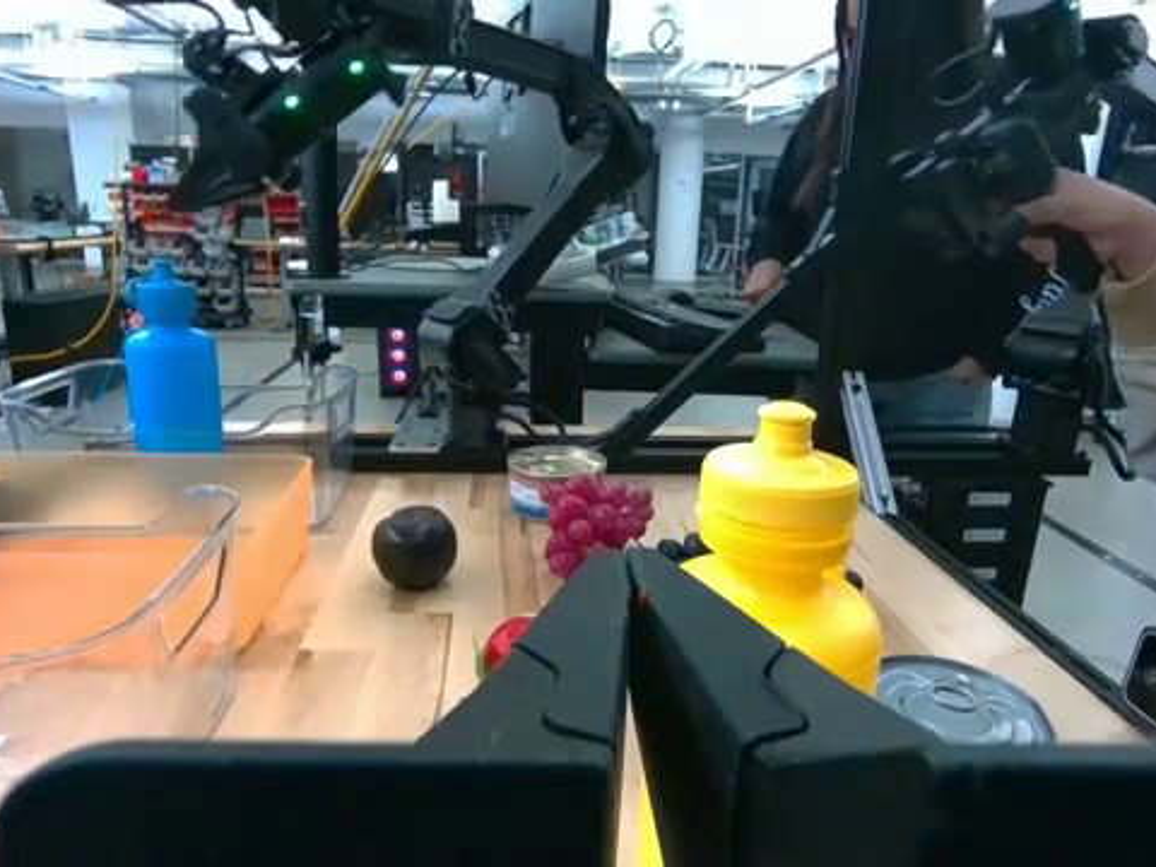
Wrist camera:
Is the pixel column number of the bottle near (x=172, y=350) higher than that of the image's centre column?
no
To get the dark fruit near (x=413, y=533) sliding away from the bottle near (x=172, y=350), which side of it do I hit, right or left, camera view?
left
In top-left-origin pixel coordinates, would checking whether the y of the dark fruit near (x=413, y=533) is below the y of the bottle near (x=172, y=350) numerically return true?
no
